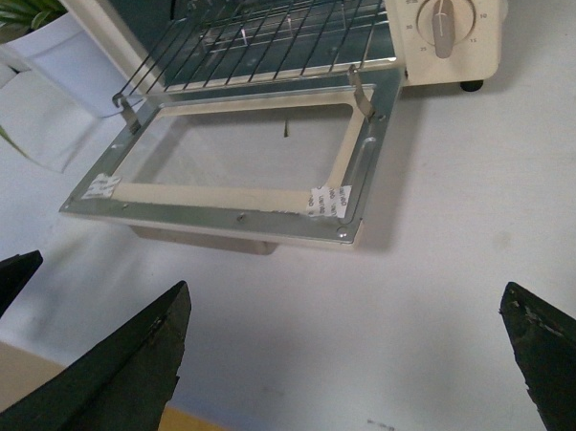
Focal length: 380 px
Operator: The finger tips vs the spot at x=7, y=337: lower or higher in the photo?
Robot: higher
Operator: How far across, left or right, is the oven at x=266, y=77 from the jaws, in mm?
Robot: left 47 mm
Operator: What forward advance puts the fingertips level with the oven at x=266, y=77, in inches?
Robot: 11.6 in
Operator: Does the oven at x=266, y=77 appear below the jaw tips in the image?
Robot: no
